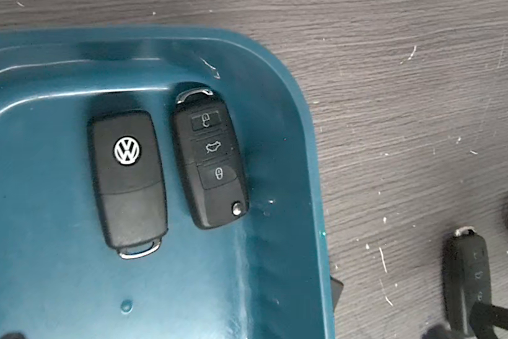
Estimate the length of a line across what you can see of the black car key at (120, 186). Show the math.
True span ≈ 3.1 cm
Endpoints: (96, 190), (162, 180)
Span in pixels = √((162 - 96)² + (190 - 180)²) = 67 px
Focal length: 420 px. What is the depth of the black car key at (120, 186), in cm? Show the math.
Distance from the camera = focal length · true span / span in pixels = 420 · 3.1 / 67 = 19.4 cm
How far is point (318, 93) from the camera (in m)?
0.27
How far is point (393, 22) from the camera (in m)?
0.29
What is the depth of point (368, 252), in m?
0.28
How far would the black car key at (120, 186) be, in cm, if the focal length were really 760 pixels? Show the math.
Distance from the camera = focal length · true span / span in pixels = 760 · 3.1 / 67 = 35.2 cm
